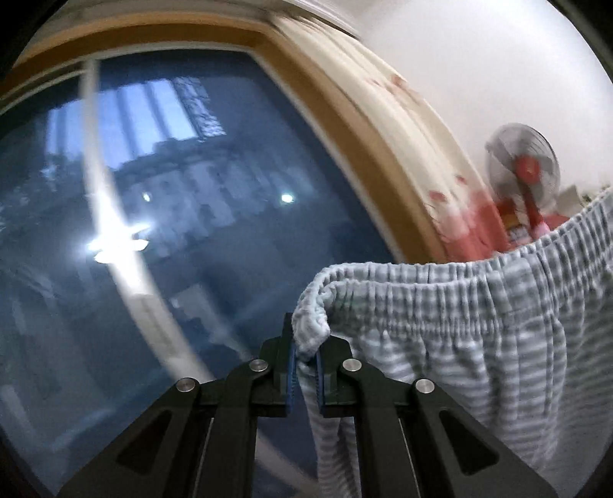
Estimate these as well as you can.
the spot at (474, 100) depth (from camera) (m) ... 0.698
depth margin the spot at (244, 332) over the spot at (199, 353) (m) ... 0.061
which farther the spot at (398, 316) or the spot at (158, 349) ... spot at (158, 349)
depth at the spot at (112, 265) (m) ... 0.294
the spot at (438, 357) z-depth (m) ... 0.131
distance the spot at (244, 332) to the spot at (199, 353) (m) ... 0.093
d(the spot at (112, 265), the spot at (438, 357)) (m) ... 0.443
